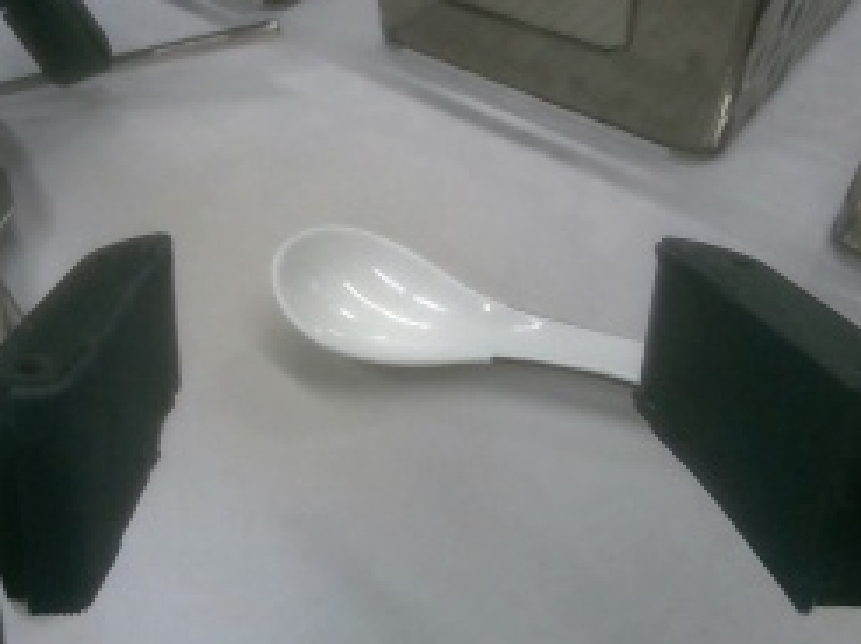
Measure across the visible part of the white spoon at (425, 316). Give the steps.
Physical span ≈ 9.7 cm
Edges: (275, 266), (617, 380)
Span in pixels = √((617 − 275)² + (380 − 266)²) = 360 px
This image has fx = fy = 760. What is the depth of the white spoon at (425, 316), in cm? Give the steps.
Depth = focal length × physical span / span in pixels = 760 × 9.7 / 360 = 20.5 cm
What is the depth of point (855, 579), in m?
0.07
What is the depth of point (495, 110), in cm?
29.2
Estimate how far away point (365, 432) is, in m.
0.20
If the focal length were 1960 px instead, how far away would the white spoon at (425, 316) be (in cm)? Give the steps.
Depth = focal length × physical span / span in pixels = 1960 × 9.7 / 360 = 52.8 cm
